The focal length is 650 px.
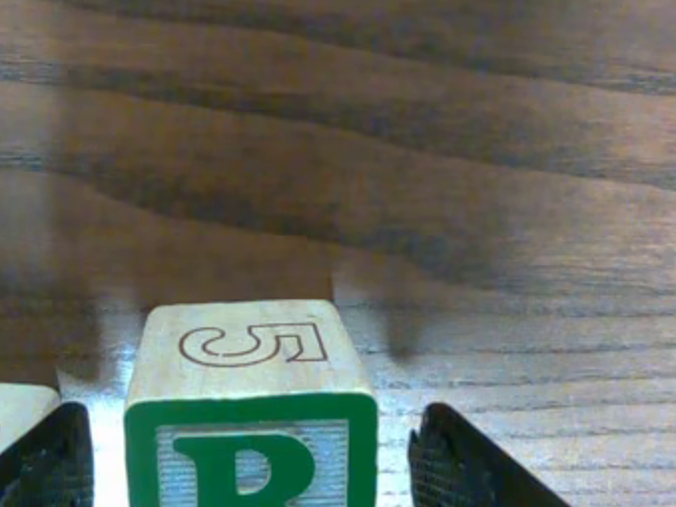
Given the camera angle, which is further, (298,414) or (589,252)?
(589,252)

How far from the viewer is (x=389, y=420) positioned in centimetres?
11.4

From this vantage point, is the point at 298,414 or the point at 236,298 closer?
the point at 298,414

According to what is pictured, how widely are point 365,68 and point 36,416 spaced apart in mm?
71

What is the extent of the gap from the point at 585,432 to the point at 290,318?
59mm

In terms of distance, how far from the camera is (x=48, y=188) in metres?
0.092

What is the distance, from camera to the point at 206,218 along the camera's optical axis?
98 millimetres

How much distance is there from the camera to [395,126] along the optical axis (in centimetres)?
9.9

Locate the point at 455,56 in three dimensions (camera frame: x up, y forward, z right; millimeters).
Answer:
(29, 98, 17)

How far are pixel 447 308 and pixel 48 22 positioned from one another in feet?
0.248

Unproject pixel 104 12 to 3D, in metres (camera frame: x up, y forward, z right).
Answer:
(0.034, 0.087, -0.033)

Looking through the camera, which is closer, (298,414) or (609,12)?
(298,414)

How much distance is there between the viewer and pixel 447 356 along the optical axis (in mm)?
112

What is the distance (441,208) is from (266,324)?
33 mm

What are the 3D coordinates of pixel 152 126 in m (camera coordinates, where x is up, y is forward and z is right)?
(0.019, 0.093, -0.028)

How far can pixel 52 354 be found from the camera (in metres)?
0.100

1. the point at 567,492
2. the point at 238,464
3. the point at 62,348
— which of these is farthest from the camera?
the point at 567,492

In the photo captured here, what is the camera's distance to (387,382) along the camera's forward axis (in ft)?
0.367

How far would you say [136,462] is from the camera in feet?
0.249

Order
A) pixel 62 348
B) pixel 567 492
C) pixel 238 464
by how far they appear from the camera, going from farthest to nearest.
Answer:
pixel 567 492 > pixel 62 348 > pixel 238 464

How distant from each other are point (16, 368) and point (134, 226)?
31 mm

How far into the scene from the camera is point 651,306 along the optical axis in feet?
0.381

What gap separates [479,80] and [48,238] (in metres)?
0.070
